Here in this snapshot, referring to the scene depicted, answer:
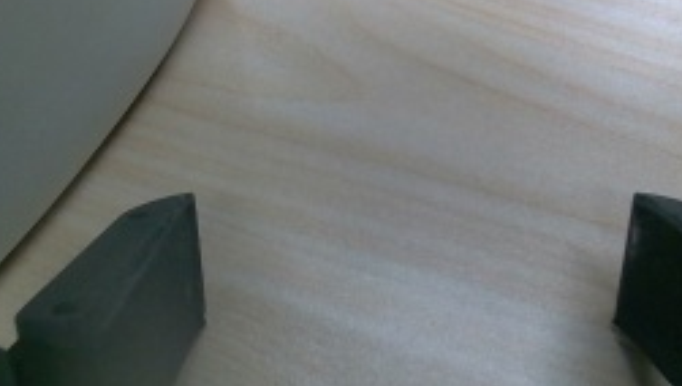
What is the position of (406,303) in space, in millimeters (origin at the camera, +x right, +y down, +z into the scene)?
(14, 24, 130)

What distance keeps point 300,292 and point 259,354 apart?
16mm

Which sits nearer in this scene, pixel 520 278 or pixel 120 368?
pixel 120 368

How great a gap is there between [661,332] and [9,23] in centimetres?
13.0

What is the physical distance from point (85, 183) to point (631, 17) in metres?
0.153

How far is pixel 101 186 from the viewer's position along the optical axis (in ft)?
0.481

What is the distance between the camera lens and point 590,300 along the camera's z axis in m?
0.127

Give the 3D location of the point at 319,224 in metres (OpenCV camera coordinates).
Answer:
(-0.005, 0.007, 0.140)

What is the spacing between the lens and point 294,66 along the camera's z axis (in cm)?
16.4

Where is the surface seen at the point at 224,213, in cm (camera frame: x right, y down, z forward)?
(-2.7, 0.5, 14.0)

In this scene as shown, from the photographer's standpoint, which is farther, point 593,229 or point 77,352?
point 593,229

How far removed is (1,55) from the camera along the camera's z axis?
0.393ft

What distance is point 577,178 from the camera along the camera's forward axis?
0.141m

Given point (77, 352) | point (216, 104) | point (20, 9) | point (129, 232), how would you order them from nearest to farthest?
point (77, 352) → point (129, 232) → point (20, 9) → point (216, 104)

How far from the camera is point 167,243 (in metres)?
0.087

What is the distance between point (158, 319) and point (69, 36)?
0.265ft

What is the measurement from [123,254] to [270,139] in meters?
0.075

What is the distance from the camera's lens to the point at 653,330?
8.8 cm

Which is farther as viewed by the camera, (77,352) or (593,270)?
(593,270)

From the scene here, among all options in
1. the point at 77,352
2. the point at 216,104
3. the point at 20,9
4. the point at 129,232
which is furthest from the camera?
the point at 216,104

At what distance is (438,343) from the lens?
0.124 metres

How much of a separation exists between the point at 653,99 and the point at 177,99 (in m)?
0.125

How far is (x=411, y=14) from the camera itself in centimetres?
17.0
